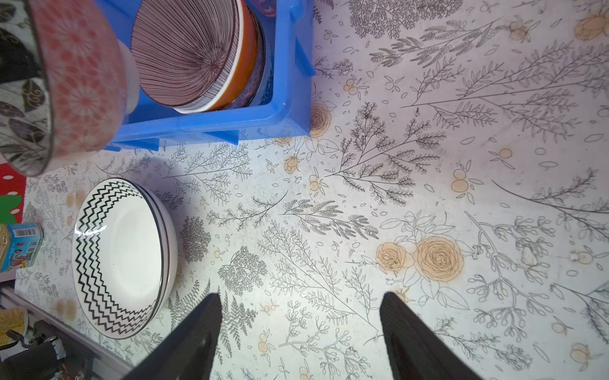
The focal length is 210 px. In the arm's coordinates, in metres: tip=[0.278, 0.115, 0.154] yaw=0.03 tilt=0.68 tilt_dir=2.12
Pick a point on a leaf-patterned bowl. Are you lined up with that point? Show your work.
Leaf-patterned bowl: pixel (62, 69)
Where the gripper would land, going straight down: (348, 249)
Offset right in the picture ≈ -0.097 m
Offset up in the picture ≈ 0.099 m
Picture right, in the arm's axes = (cos(yaw), sin(yaw)) = (cos(0.03), sin(0.03)) = (1.000, 0.030)
Picture up, in the arm's axes = (-sin(yaw), cos(yaw)) = (-0.030, 1.000)
Move = offset right × picture right + offset up × picture up = -0.097 × (1.000, 0.030) + 0.099 × (-0.030, 1.000) = (-0.100, 0.096) m
Goal = tip + move = (0.278, 0.115) + (-0.100, 0.096) = (0.178, 0.211) m
Length of the move = √((-0.100)² + 0.096²) = 0.139 m
Lined up (within 0.02 m)? 0.139 ≥ 0.02, so no
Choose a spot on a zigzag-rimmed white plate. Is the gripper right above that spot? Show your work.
Zigzag-rimmed white plate: pixel (119, 271)
Where the gripper would land, going straight down: (348, 249)
Offset right in the picture ≈ -0.363 m
Offset up in the picture ≈ -0.052 m
Picture right, in the arm's axes = (cos(yaw), sin(yaw)) = (cos(0.03), sin(0.03)) = (1.000, 0.030)
Picture up, in the arm's axes = (-sin(yaw), cos(yaw)) = (-0.030, 1.000)
Move = offset right × picture right + offset up × picture up = -0.363 × (1.000, 0.030) + (-0.052) × (-0.030, 1.000) = (-0.361, -0.063) m
Goal = tip + move = (0.278, 0.115) + (-0.361, -0.063) = (-0.083, 0.052) m
Length of the move = √((-0.361)² + (-0.063)²) = 0.366 m
Lined up (within 0.02 m)? 0.366 ≥ 0.02, so no
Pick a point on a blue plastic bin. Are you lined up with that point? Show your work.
Blue plastic bin: pixel (155, 123)
Where the gripper would land, going straight down: (348, 249)
Offset right in the picture ≈ -0.166 m
Offset up in the picture ≈ 0.118 m
Picture right, in the arm's axes = (cos(yaw), sin(yaw)) = (cos(0.03), sin(0.03)) = (1.000, 0.030)
Picture up, in the arm's axes = (-sin(yaw), cos(yaw)) = (-0.030, 1.000)
Move = offset right × picture right + offset up × picture up = -0.166 × (1.000, 0.030) + 0.118 × (-0.030, 1.000) = (-0.170, 0.113) m
Goal = tip + move = (0.278, 0.115) + (-0.170, 0.113) = (0.108, 0.228) m
Length of the move = √((-0.170)² + 0.113²) = 0.204 m
Lined up (within 0.02 m)? 0.204 ≥ 0.02, so no
